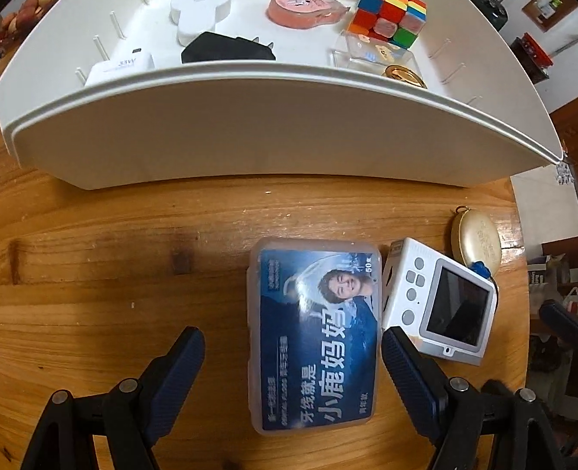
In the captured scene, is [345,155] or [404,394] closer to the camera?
[404,394]

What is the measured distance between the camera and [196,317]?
0.12m

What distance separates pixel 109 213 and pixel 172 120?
83 millimetres

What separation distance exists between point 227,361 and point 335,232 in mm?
89

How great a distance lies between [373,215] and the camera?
151 mm

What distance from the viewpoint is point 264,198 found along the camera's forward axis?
0.14 meters

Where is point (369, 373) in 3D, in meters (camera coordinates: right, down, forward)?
(0.035, 0.059, 0.100)

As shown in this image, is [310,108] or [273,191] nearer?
[310,108]

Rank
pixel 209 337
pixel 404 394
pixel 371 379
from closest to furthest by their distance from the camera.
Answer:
pixel 404 394
pixel 371 379
pixel 209 337

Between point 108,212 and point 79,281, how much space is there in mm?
43

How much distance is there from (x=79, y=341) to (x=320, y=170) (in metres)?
0.17

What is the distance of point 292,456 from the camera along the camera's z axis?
0.375 feet

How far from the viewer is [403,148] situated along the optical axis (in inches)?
4.30

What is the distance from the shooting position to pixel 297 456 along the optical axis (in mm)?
115

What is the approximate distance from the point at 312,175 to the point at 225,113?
7.9 centimetres

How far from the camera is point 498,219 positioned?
0.17m

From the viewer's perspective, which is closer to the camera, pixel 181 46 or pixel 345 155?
pixel 345 155

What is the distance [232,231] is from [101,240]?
0.251 ft

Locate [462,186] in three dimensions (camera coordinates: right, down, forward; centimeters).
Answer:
(12.7, -3.9, 16.4)

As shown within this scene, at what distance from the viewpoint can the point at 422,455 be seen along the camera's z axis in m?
0.12

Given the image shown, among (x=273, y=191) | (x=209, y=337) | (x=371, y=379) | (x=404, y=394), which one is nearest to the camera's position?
(x=404, y=394)

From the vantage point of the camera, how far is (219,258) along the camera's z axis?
0.13 meters

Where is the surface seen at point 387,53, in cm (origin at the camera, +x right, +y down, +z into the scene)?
(6.9, -13.1, 14.8)
